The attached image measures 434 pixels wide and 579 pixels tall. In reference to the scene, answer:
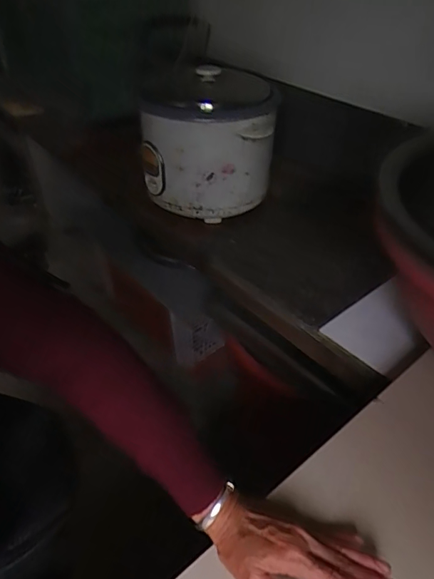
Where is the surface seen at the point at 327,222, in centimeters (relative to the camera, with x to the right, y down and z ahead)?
(27.0, -16.3, 109.4)

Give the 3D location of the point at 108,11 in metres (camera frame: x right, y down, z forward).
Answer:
(-0.305, -0.783, 1.257)

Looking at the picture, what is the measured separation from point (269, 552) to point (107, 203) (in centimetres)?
113.8

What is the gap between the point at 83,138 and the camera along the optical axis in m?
1.381

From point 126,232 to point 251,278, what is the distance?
627 millimetres

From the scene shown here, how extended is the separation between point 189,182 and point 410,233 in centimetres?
51.3

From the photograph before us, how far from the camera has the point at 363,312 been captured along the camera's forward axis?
0.751 meters

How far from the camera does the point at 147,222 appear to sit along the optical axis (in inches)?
41.13

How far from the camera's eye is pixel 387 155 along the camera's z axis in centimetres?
87.2

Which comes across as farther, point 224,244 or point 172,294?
point 172,294

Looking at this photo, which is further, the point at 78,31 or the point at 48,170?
the point at 48,170

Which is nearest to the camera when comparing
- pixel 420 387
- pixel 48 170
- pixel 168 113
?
pixel 420 387

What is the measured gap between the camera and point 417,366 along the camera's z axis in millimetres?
591

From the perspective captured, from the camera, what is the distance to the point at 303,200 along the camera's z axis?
110.2cm

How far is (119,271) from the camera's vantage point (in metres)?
1.426

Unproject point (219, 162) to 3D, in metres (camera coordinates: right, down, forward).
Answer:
(0.004, -0.249, 0.875)

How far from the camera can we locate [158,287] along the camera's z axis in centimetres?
132.2

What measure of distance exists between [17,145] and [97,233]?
0.560 m

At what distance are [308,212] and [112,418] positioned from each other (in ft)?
2.737

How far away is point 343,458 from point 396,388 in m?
0.110

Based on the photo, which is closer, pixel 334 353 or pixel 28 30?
pixel 334 353

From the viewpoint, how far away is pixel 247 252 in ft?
2.987

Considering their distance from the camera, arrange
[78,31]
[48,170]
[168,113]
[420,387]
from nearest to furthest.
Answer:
[420,387], [168,113], [78,31], [48,170]
